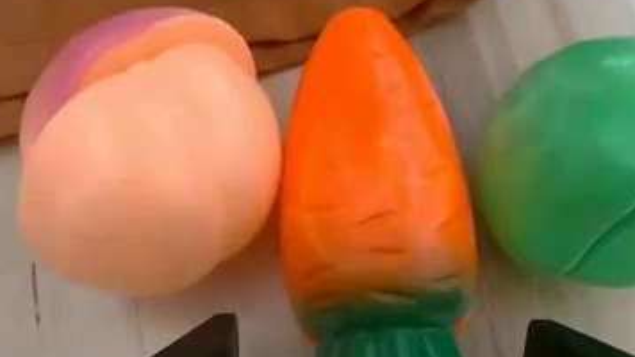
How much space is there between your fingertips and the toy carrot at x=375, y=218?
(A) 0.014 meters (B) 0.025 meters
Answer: B
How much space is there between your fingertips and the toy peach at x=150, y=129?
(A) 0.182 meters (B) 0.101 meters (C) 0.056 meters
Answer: C
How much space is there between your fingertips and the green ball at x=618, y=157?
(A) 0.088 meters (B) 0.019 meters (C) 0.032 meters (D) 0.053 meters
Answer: D
